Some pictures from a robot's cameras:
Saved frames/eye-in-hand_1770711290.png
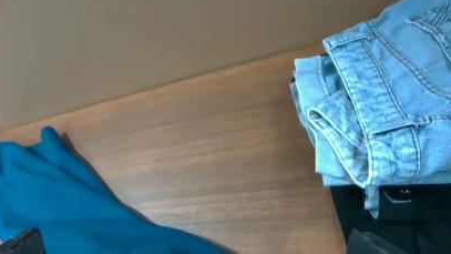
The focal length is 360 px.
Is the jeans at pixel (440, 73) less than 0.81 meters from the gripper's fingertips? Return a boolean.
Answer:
True
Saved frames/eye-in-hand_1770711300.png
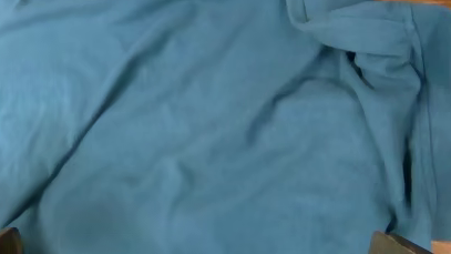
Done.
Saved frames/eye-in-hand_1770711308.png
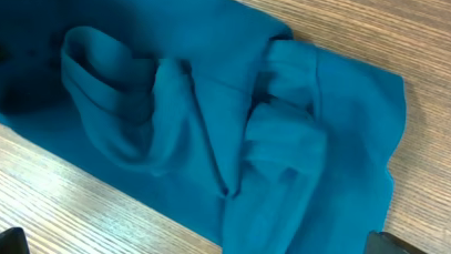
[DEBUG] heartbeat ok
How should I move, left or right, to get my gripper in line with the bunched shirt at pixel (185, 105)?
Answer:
Left.
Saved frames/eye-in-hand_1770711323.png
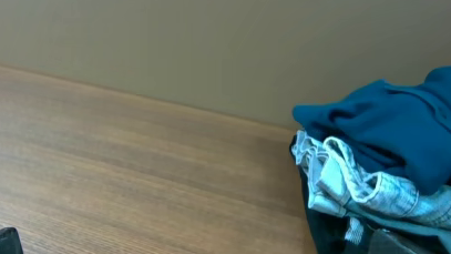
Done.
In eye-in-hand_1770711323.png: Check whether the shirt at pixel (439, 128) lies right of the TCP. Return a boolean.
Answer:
True
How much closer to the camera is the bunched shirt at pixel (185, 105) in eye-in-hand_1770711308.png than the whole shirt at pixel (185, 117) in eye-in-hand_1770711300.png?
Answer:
0.147 meters.
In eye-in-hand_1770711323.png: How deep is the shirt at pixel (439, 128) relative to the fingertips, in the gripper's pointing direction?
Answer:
0.230 meters.
